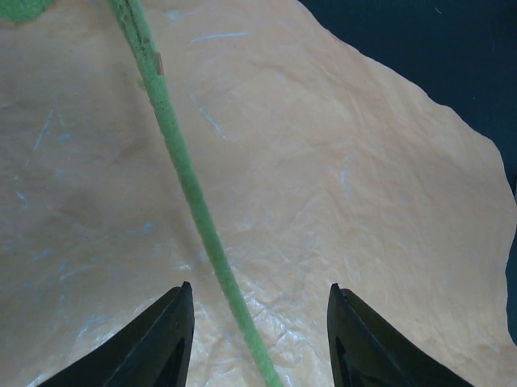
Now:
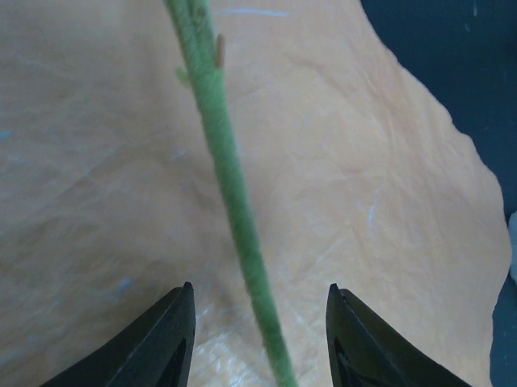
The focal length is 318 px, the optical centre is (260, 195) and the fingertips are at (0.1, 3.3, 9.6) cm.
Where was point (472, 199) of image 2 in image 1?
[463, 163]
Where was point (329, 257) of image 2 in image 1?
[307, 212]
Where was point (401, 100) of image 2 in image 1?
[368, 83]
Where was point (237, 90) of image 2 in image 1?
[214, 92]
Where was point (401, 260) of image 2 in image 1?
[380, 215]
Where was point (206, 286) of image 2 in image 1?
[203, 233]
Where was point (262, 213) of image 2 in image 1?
[246, 180]
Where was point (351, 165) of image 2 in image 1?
[319, 140]
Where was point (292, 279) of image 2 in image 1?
[277, 229]
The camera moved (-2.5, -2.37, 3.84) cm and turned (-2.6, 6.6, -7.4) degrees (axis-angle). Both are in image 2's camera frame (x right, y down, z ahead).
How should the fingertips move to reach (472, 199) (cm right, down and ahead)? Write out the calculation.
Match in image 1: (463, 163)
Lens distortion: small
With the camera's turn undone = (463, 163) rotated by (2.6, -6.6, 7.4) degrees = (419, 174)
Parallax in x = 419 − 472 = -53 px
Pixels from centre = 419 − 260 = 159 px
Depth = (focal length × move right − pixels from centre × move ahead) ÷ parallax = (318 × (-2.5) − 159 × 3.84) ÷ (-53) = (-795 − 610.56) ÷ (-53) = -1405.56 ÷ (-53) = 26.5 cm
Right of the camera ≈ 17.9 cm
Down from the camera ≈ 0.3 cm
From the fingertips = (right, down, depth) − fingertips = (17.9, 0.3, 26.5) − (0.1, 3.3, 9.6) = (17.8, -3.0, 16.9) cm
Between the fingers? no
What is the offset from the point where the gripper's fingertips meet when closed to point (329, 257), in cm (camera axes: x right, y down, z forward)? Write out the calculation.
Match in image 1: (307, 212)
Lens distortion: small
With the camera's turn undone = (307, 212) rotated by (2.6, -6.6, 7.4) degrees = (268, 201)
Parallax in x = 268 − 329 = -61 px
Pixels from centre = 268 − 260 = 8 px
Depth = (focal length × move right − pixels from centre × move ahead) ÷ parallax = (318 × (-2.5) − 8 × 3.84) ÷ (-61) = (-795 − 30.72) ÷ (-61) = -825.72 ÷ (-61) = 13.5 cm
Right of the camera = (x − centre x) × depth ÷ focal length = (329 − 260) × 13.5 ÷ 318 = 2.9 cm
Down from the camera = (y − centre y) × depth ÷ focal length = (257 − 195) × 13.5 ÷ 318 = 2.6 cm
From the fingertips = (right, down, depth) − fingertips = (2.9, 2.6, 13.5) − (0.1, 3.3, 9.6) = (2.8, -0.7, 3.9) cm
Between the fingers? no
